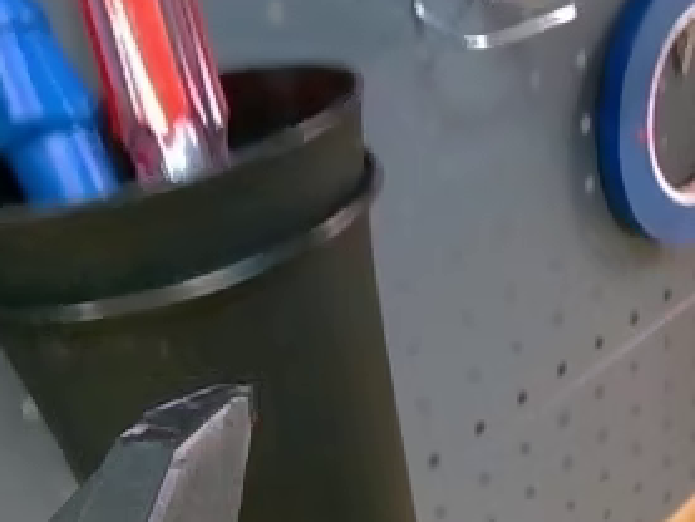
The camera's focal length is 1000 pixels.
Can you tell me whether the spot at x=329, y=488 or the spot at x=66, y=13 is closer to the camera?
the spot at x=329, y=488
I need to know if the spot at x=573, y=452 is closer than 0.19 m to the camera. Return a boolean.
false
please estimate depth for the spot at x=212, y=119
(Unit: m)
0.217 m
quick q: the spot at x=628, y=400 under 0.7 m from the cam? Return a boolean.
true
